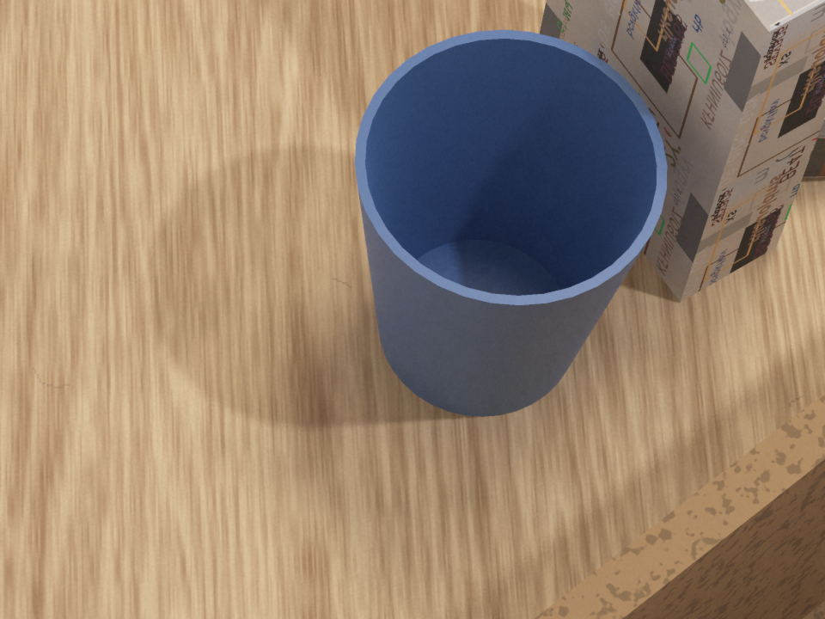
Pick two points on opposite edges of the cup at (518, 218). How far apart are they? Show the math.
True size ≈ 8.6 cm
Edges: (365, 241), (664, 197)
Size in pixels = √((664 - 365)² + (241 - 197)²) = 302 px
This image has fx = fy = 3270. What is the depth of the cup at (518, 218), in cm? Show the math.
Distance from the camera = focal length · true size / size in pixels = 3270 · 8.6 / 302 = 93.1 cm
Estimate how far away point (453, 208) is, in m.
1.02
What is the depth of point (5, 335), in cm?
101.2
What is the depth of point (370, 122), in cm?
93.5
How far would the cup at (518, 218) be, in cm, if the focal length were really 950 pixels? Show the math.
Distance from the camera = focal length · true size / size in pixels = 950 · 8.6 / 302 = 27.1 cm
